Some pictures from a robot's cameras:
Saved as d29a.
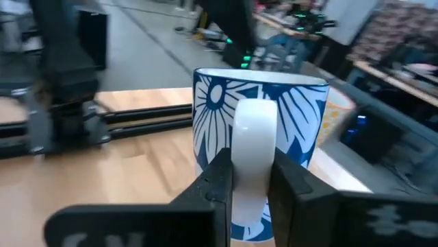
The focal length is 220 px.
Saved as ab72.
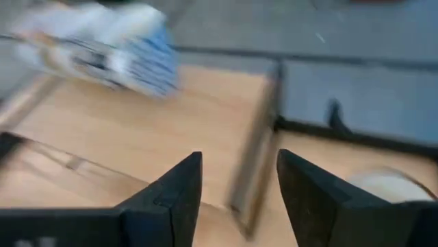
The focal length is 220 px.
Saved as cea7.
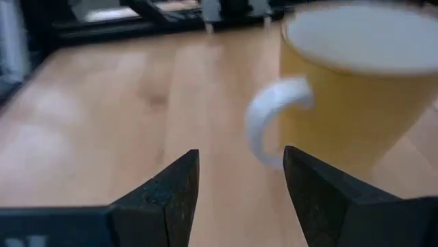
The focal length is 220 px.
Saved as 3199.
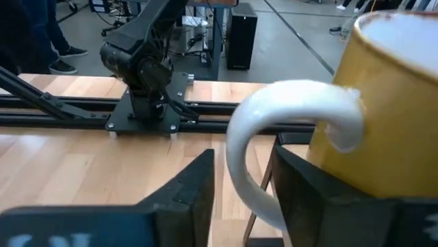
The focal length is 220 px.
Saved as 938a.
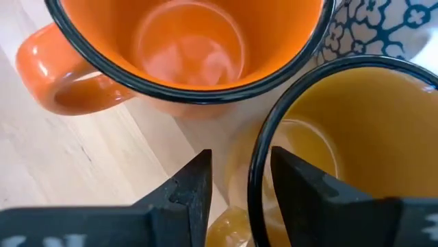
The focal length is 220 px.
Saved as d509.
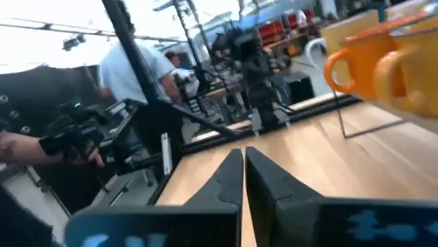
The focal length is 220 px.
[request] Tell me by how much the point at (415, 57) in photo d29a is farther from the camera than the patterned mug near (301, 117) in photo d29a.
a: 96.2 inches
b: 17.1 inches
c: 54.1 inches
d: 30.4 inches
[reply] a: 96.2 inches
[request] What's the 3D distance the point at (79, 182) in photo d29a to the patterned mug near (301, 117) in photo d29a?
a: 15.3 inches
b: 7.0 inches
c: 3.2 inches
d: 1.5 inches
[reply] a: 15.3 inches
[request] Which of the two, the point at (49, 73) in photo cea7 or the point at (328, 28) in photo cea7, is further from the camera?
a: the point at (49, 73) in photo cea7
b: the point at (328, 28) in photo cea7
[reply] a: the point at (49, 73) in photo cea7
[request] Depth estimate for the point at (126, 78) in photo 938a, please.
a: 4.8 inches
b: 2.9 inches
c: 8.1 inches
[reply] b: 2.9 inches
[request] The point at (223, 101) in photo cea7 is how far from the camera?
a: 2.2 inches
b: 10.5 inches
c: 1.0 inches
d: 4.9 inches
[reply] b: 10.5 inches
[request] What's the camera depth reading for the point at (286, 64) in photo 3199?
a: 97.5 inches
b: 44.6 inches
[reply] a: 97.5 inches
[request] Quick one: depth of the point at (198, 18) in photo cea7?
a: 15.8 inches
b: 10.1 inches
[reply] a: 15.8 inches
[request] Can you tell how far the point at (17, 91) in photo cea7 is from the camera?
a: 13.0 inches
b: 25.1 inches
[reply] a: 13.0 inches
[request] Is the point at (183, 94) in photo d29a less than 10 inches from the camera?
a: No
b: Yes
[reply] a: No
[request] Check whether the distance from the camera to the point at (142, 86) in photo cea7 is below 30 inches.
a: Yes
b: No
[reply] a: Yes
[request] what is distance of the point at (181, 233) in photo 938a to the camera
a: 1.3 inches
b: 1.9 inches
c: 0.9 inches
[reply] b: 1.9 inches
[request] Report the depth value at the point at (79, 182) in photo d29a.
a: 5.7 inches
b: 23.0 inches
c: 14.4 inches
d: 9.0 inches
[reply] c: 14.4 inches
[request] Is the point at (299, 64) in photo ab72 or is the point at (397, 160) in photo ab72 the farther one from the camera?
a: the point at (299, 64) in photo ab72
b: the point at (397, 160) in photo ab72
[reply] a: the point at (299, 64) in photo ab72
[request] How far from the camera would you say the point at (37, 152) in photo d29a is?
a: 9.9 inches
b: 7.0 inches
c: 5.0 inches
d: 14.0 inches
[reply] d: 14.0 inches
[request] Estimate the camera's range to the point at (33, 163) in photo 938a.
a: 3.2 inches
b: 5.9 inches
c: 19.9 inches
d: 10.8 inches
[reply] d: 10.8 inches
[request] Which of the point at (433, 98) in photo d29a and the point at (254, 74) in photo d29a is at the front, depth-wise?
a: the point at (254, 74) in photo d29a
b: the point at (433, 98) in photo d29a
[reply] a: the point at (254, 74) in photo d29a
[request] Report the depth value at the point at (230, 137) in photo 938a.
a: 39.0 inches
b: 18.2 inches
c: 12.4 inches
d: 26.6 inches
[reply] c: 12.4 inches
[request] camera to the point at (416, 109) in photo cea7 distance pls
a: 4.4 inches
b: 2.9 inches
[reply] a: 4.4 inches
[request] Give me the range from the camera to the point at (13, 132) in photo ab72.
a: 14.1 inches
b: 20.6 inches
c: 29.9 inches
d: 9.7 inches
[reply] a: 14.1 inches
